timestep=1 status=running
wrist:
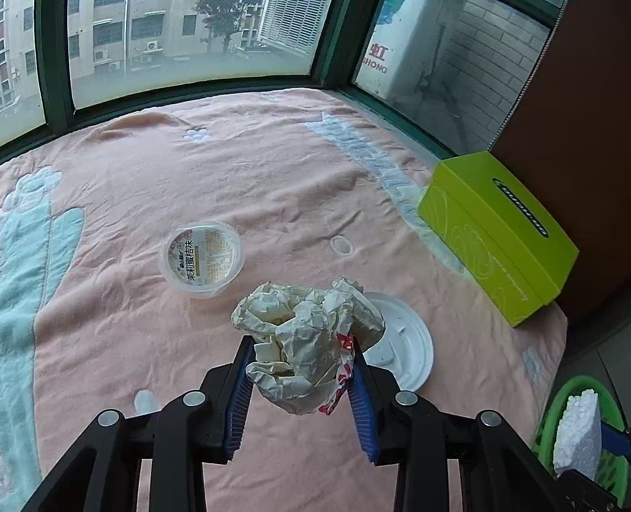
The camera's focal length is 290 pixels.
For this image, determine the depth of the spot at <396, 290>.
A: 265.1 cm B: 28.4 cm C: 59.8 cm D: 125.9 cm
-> B: 28.4 cm
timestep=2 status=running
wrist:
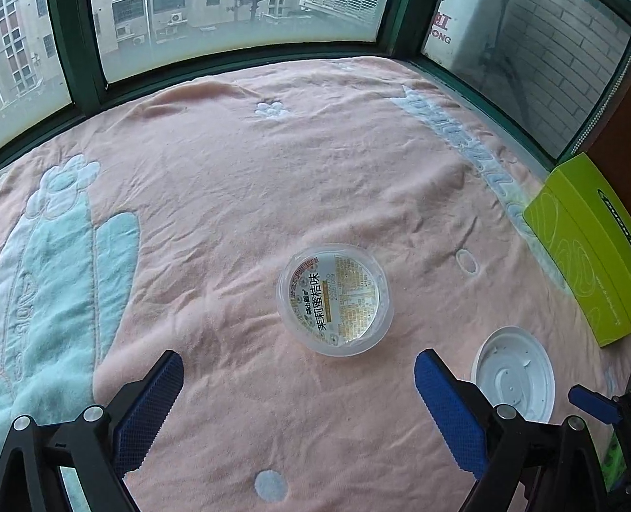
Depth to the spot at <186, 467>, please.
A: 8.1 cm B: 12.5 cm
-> B: 12.5 cm
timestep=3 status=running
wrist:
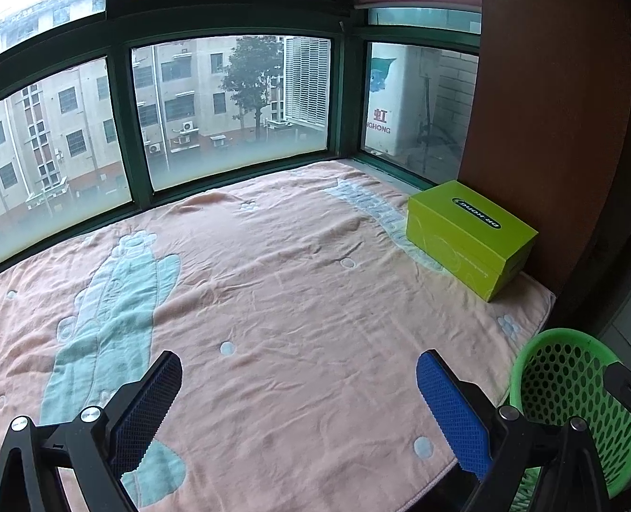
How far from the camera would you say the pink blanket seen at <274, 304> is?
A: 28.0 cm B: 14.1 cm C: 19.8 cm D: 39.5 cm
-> D: 39.5 cm
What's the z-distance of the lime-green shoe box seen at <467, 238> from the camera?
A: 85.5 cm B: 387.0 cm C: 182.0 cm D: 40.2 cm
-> D: 40.2 cm
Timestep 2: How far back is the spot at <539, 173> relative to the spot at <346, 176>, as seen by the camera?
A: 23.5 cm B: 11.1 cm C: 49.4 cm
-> B: 11.1 cm
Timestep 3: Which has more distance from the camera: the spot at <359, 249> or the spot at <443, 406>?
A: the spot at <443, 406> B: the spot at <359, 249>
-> B: the spot at <359, 249>
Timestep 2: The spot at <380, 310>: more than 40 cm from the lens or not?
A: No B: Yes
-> A: No
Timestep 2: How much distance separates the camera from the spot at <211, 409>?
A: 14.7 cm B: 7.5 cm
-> A: 14.7 cm
